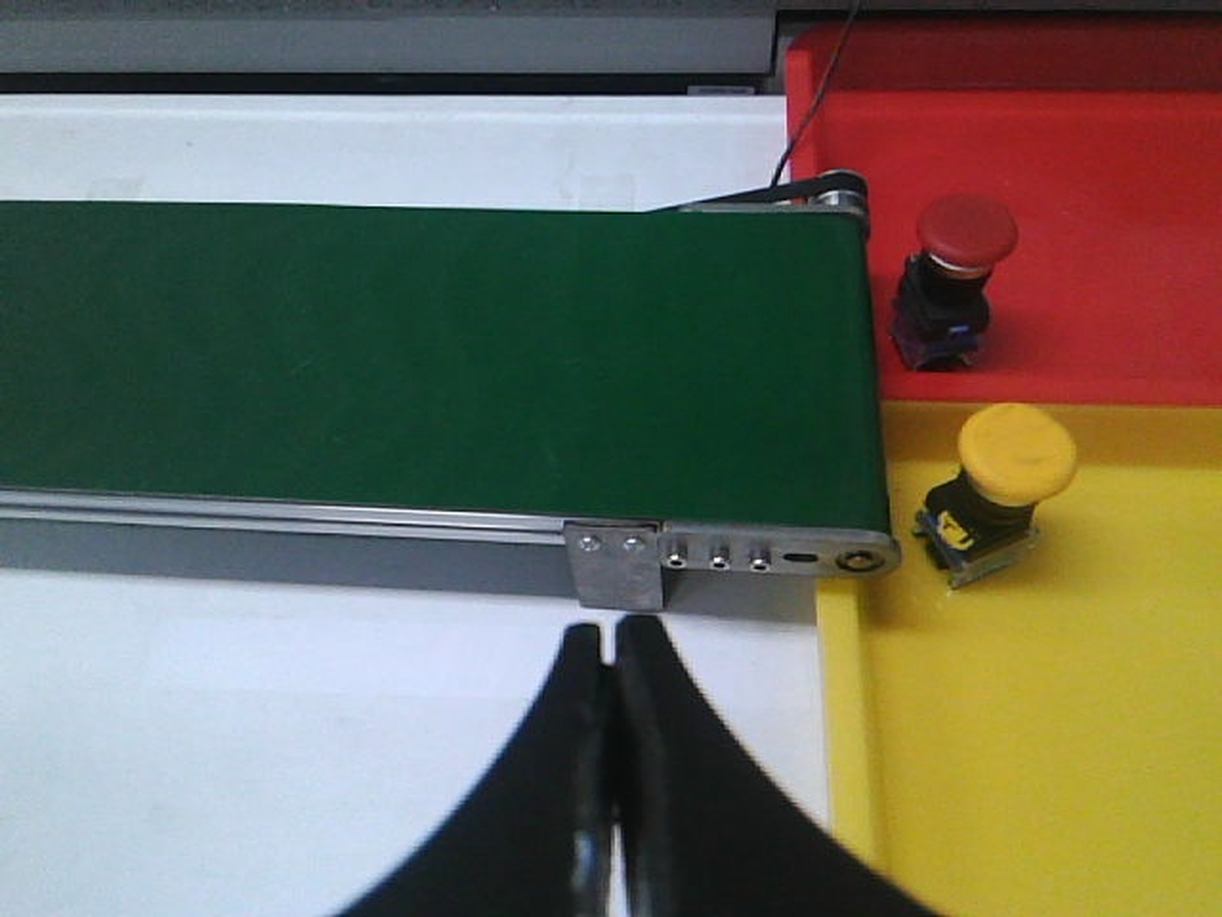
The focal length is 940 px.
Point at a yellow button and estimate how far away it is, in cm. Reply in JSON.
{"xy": [1016, 453], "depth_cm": 31.7}
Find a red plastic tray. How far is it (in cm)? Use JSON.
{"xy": [1083, 123], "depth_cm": 51.7}
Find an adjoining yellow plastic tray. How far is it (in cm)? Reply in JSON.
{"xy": [1024, 717], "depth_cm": 34.3}
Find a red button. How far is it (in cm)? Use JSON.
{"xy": [969, 230], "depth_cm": 37.4}
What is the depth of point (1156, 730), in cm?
33.7
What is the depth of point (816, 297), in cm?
37.0
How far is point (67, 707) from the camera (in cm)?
36.9
